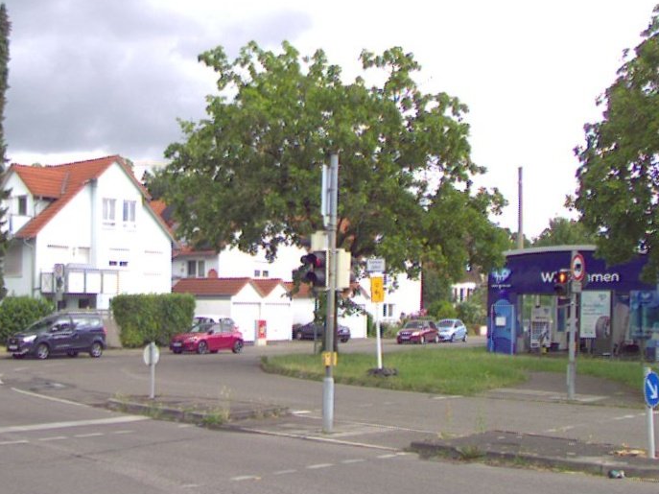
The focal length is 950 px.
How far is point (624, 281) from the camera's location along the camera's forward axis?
39051 millimetres

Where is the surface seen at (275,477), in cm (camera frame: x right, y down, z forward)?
(-57, 237, 1013)

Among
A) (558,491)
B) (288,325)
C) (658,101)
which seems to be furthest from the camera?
(288,325)

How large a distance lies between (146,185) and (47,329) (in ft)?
63.3

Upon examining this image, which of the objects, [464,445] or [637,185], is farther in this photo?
[637,185]

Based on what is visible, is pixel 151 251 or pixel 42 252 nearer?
pixel 42 252

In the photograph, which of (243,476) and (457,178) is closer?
(243,476)

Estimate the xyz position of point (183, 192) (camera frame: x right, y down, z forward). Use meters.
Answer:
(-4.34, -1.58, 28.26)

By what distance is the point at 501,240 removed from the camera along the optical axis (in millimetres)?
33931

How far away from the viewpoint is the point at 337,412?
17.2 meters

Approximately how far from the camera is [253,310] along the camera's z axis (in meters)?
59.0

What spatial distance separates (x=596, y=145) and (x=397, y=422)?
11.0 m

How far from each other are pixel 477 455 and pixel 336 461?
2.03 metres

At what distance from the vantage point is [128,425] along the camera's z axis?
14.6 m

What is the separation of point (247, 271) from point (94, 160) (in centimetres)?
1669

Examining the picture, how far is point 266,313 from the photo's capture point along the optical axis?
196ft

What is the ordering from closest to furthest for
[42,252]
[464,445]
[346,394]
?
[464,445]
[346,394]
[42,252]

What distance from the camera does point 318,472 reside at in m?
10.4

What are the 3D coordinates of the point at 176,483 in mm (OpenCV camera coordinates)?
(-1512, 2285, 9317)

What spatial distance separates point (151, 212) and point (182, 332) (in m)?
14.0

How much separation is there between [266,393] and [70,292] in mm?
32632

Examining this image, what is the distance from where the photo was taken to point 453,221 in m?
29.5

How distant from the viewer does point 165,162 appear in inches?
1146
